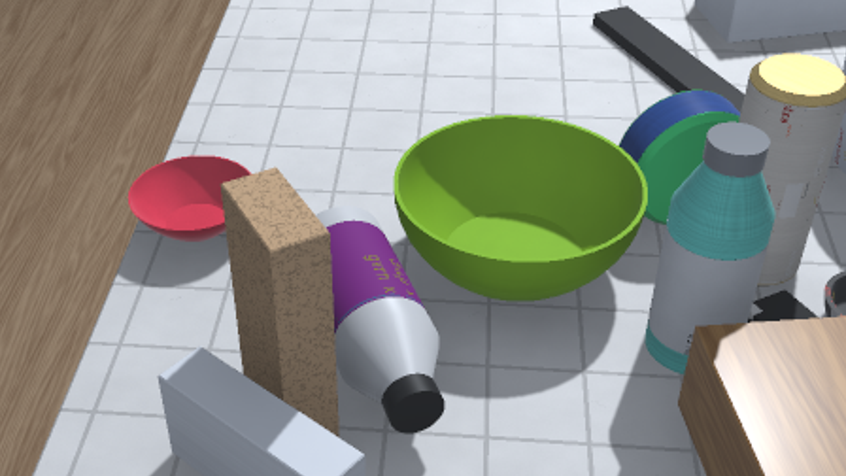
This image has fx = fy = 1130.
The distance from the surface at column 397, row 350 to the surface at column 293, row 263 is 0.101 m.
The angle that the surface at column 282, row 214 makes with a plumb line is 90 degrees.
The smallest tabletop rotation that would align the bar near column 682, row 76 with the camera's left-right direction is 65 degrees.
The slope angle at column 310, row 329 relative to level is 90 degrees.
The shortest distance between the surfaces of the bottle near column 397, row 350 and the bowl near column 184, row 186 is 0.053 m.
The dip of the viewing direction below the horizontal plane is 38 degrees.
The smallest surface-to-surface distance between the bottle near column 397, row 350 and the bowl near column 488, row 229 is 0.011 m.
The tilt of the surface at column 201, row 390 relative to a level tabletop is 1 degree.
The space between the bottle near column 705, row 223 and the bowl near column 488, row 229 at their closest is 0.021 m.
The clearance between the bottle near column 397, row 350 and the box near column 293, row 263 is 0.014 m.
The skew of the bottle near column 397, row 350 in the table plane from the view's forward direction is 21 degrees.
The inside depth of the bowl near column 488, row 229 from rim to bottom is 0.055 m.
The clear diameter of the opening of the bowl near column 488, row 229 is 0.145 m.
